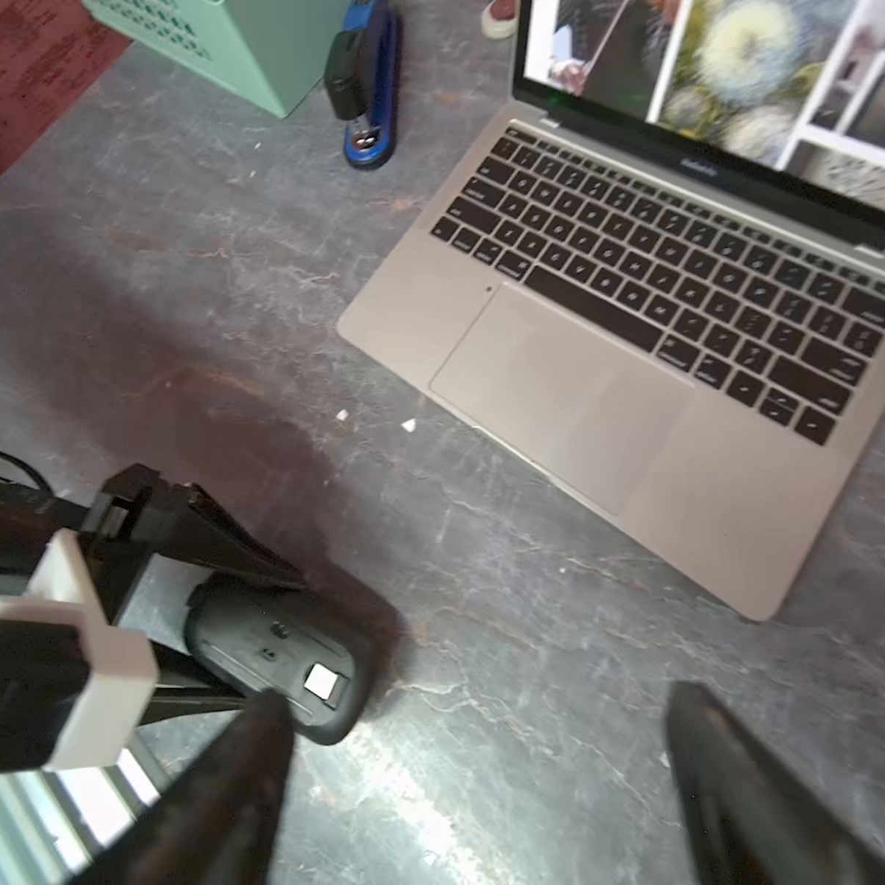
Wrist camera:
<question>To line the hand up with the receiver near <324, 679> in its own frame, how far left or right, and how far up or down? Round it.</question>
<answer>8 cm left, then 12 cm down</answer>
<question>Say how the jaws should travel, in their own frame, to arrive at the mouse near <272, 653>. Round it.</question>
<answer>10 cm left, then 12 cm down, then 12 cm forward</answer>
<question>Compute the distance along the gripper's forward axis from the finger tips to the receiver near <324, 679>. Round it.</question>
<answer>11 cm</answer>
